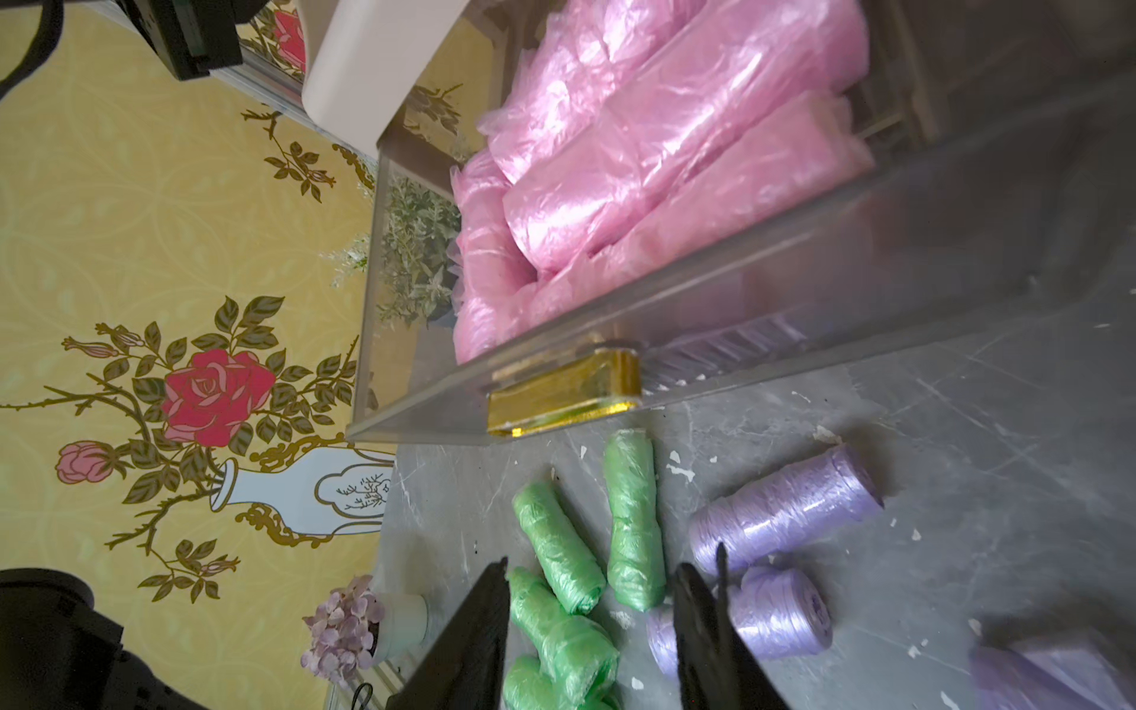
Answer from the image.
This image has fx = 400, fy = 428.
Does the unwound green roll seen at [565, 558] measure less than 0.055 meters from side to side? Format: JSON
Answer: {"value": true}
